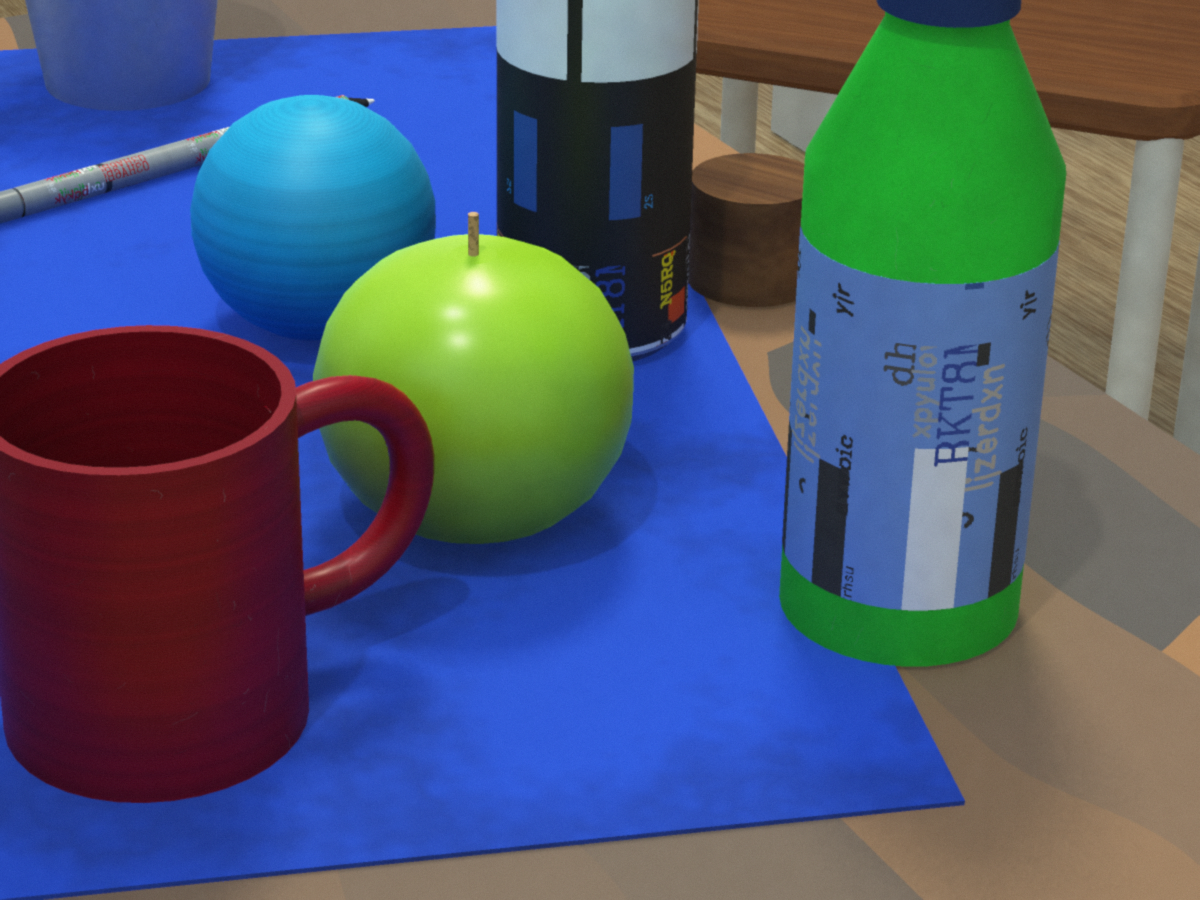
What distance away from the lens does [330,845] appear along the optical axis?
21.61 inches

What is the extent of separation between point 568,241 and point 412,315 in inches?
4.25

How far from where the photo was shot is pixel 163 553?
1.748 feet

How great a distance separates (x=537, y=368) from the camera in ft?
2.016

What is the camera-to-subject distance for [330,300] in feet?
2.353

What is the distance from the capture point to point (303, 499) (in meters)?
0.672

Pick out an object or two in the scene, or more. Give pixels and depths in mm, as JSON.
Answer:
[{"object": "cylinder", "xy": [746, 229], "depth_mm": 761}]

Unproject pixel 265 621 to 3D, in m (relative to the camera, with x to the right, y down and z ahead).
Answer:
(-0.069, 0.035, 0.556)

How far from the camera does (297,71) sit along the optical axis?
929mm

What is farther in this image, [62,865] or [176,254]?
[176,254]

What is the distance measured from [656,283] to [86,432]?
0.196m

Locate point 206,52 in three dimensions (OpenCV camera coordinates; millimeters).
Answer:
(-132, -133, 905)

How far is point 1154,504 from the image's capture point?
679 millimetres

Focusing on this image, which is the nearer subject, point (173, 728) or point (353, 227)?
point (173, 728)

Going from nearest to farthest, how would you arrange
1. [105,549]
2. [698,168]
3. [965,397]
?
[105,549]
[965,397]
[698,168]

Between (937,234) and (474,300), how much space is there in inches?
4.52

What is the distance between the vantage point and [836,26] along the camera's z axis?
1672 millimetres

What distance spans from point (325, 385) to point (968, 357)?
0.137 metres
